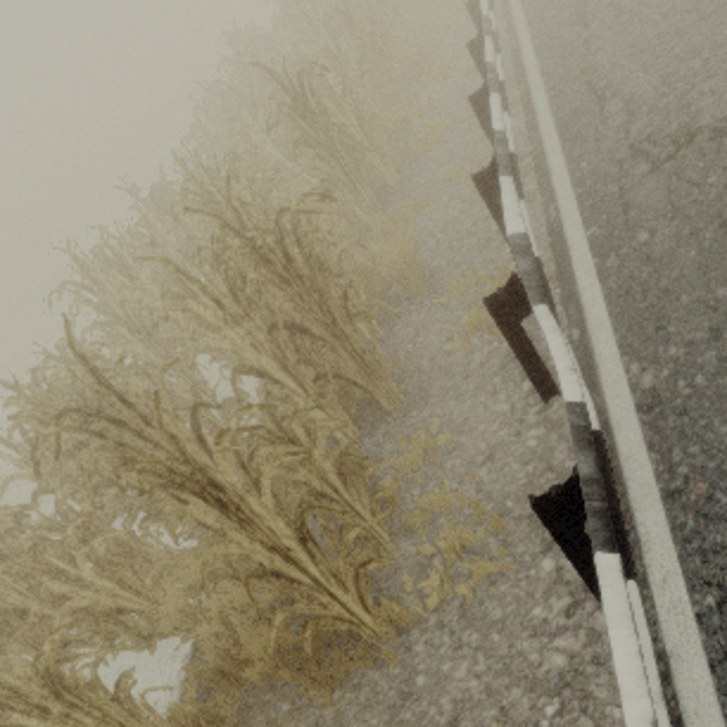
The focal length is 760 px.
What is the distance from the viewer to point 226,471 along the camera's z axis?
379 centimetres

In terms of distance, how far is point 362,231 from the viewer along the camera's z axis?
10.1m

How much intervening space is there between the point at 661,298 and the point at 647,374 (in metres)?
0.74

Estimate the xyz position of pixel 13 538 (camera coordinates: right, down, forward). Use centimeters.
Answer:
(-322, 170, 758)

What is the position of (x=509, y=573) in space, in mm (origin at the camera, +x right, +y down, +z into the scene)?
(857, 1226, 4248)

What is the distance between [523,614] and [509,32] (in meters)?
11.0

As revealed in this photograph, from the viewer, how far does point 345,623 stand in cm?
432

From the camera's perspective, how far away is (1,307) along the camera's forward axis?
2618 centimetres

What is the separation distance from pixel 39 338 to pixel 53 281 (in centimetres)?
473

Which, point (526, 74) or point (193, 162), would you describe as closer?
point (526, 74)

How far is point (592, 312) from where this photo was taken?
18.1 ft

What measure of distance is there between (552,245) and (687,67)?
2344 mm

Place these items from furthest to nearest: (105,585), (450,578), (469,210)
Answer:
(469,210), (105,585), (450,578)

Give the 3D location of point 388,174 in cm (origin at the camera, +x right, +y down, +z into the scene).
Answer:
(43, -236, 1074)

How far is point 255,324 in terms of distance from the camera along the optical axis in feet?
19.6

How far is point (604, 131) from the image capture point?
25.1 ft

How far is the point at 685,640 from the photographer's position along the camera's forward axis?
306 centimetres

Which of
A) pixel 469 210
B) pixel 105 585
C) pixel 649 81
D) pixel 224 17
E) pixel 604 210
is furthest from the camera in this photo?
pixel 224 17

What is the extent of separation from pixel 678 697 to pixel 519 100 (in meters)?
8.73

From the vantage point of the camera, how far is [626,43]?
898 centimetres

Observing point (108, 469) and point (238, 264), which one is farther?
point (108, 469)

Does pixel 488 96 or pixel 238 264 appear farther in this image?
pixel 488 96

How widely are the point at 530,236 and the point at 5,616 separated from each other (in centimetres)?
523
